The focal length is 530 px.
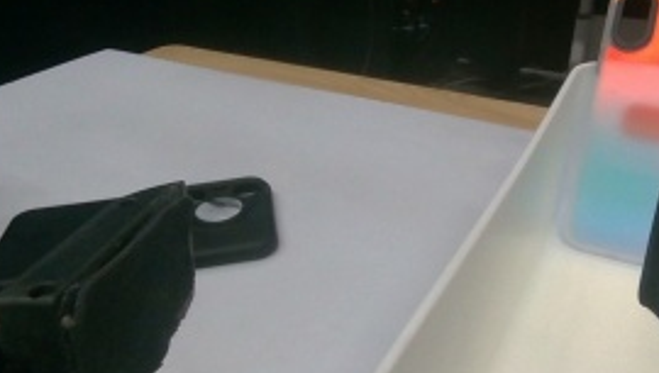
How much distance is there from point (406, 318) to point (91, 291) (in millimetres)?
215

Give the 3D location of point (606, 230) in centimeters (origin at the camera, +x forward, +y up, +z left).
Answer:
(28.9, -2.5, -15.6)

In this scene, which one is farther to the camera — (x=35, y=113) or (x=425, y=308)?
(x=35, y=113)

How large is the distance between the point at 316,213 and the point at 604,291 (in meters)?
0.174

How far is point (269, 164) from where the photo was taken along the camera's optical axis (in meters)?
0.406

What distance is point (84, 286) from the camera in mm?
65

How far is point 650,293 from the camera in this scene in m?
0.087

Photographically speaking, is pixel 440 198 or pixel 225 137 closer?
pixel 440 198

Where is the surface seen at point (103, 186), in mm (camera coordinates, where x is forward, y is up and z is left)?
(394, 0, 163)

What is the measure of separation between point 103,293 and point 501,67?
190.8cm

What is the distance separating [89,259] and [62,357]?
0.040 feet

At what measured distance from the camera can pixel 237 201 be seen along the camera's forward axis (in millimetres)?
351

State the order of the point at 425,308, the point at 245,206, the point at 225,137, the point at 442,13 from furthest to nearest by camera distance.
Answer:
1. the point at 442,13
2. the point at 225,137
3. the point at 245,206
4. the point at 425,308

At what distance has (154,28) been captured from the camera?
1.502 meters

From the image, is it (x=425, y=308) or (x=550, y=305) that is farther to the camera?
(x=550, y=305)

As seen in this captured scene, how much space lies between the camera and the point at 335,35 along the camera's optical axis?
1.584m

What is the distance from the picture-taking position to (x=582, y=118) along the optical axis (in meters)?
0.291

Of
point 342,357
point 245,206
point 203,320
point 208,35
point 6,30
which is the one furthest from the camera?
point 208,35

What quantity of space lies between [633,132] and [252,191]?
23.5 cm

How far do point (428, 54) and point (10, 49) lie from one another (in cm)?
136.0

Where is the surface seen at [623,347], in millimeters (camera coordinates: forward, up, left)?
(235, -74, -135)

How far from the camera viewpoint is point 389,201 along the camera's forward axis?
0.352m

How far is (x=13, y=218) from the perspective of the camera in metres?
0.366
